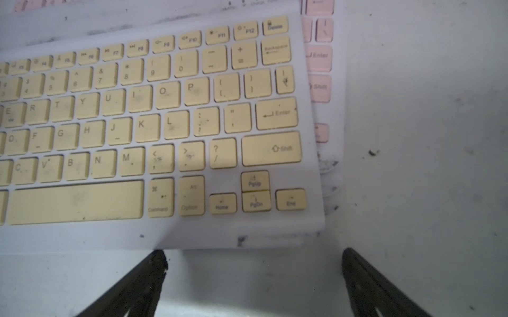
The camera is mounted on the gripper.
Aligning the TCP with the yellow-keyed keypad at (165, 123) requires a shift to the left.
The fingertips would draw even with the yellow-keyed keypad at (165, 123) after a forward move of 38 mm.
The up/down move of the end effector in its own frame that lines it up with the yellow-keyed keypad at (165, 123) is 58 mm up.
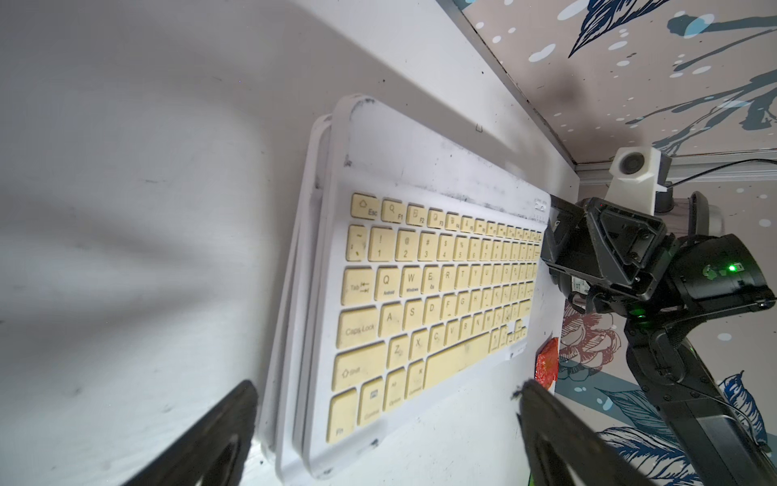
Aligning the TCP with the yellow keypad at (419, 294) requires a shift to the right.
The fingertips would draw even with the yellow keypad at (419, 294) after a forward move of 56 mm.
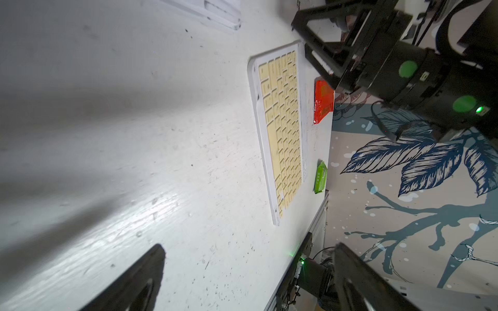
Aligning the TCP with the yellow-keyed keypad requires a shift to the right.
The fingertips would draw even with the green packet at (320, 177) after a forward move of 323 mm.
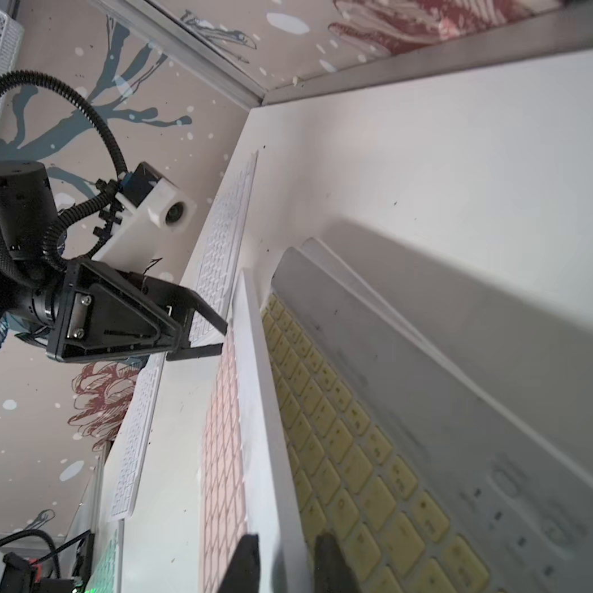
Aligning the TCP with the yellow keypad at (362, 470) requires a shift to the right.
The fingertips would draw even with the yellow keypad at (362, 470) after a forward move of 53 mm.
